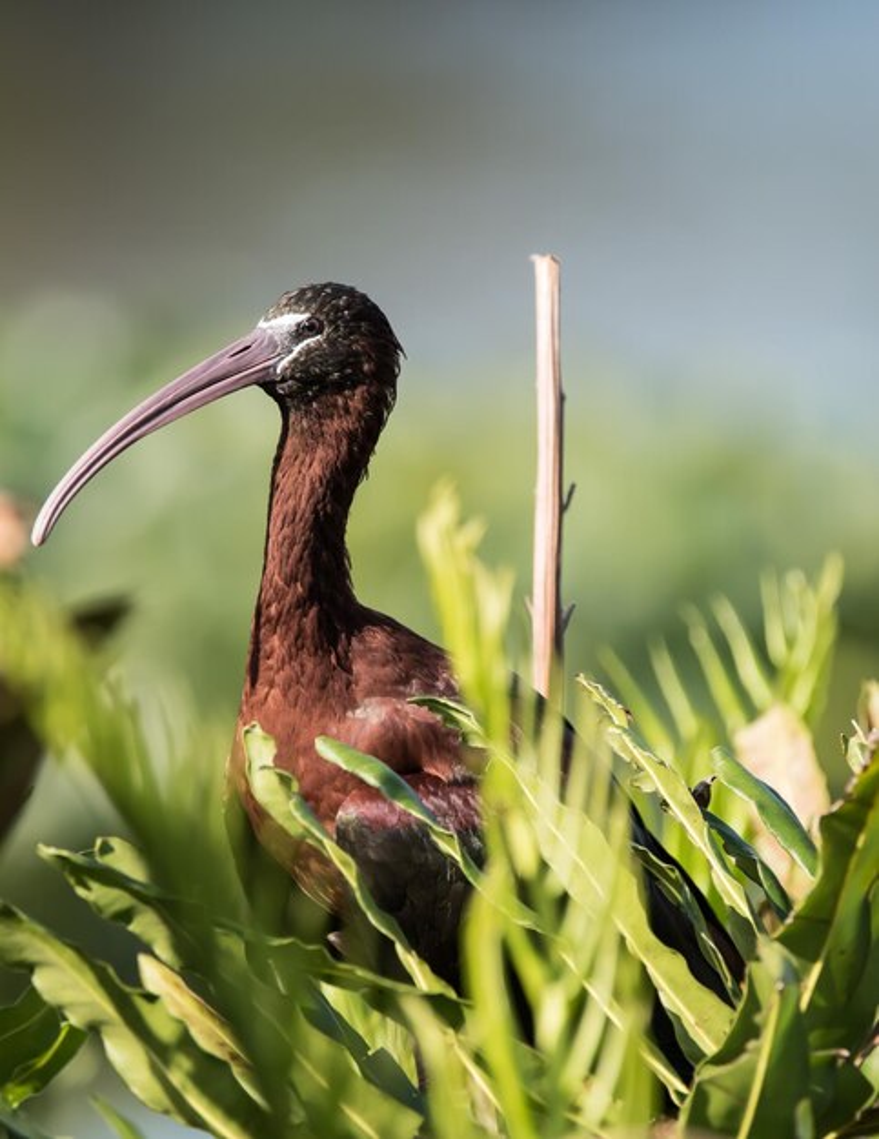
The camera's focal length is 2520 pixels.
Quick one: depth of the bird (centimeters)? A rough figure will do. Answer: 97
